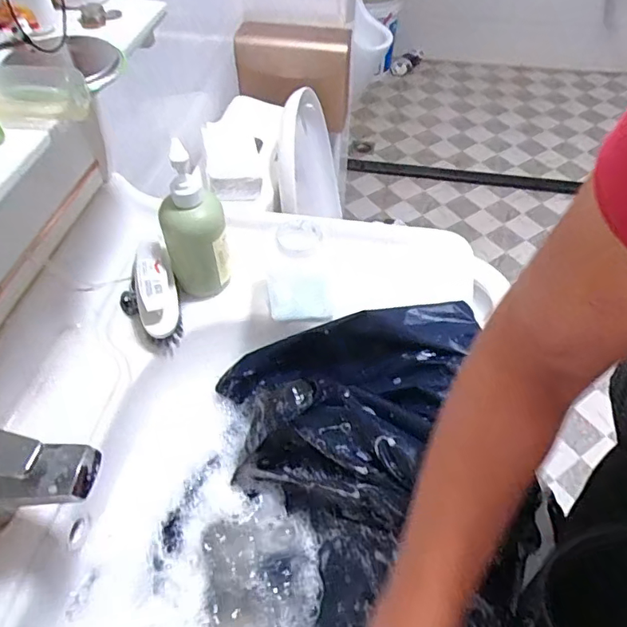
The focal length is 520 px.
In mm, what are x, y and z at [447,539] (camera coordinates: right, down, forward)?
(87, 147, 334)

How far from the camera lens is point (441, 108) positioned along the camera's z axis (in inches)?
100.15

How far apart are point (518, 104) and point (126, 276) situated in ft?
8.232

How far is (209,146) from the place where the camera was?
91.5cm

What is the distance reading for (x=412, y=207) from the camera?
78.81 inches

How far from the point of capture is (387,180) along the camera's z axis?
2094mm

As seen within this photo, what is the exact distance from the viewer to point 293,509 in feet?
1.827

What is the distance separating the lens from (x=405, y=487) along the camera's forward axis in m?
0.442

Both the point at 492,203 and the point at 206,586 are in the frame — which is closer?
the point at 206,586

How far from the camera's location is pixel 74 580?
0.494 metres

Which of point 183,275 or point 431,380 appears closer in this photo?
point 431,380

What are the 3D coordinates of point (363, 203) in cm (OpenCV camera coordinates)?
(19.5, -43.1, 201.4)

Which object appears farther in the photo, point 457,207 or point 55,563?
point 457,207

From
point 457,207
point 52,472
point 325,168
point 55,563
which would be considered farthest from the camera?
point 457,207

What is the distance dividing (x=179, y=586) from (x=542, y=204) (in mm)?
1960

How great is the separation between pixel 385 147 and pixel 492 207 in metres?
0.564

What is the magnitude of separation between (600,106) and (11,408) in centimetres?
274.5

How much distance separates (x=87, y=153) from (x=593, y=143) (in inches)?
92.96

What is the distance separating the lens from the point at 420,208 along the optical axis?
6.590 feet

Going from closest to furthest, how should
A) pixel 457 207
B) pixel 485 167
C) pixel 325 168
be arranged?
1. pixel 325 168
2. pixel 457 207
3. pixel 485 167

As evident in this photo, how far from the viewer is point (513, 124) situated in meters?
2.438

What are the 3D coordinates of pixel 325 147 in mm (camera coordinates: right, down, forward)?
(24, -338, 1054)

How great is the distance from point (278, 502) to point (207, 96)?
791 mm
